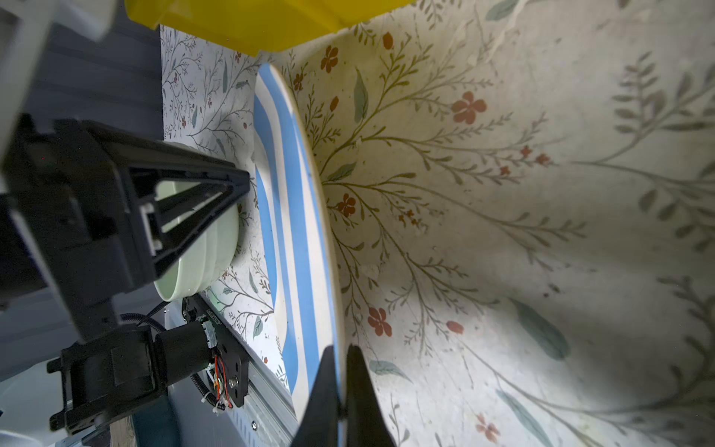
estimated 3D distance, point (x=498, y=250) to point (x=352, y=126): 10.8 centimetres
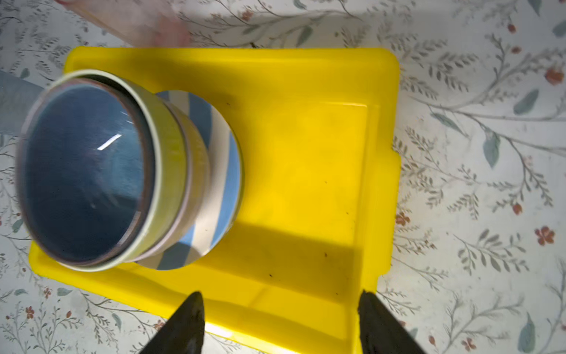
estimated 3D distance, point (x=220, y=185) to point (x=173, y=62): 13.2 centimetres
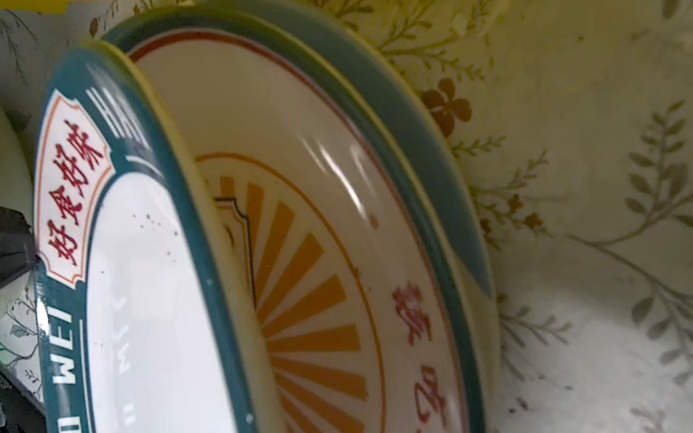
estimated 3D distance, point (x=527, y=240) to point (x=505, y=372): 3.6 centimetres
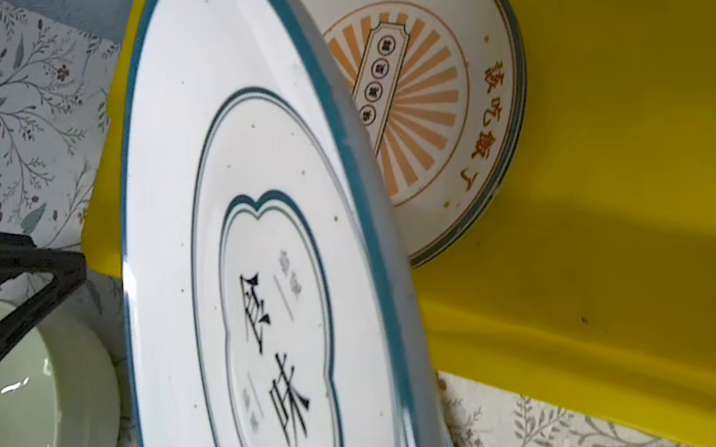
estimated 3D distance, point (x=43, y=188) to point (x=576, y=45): 44.5 centimetres
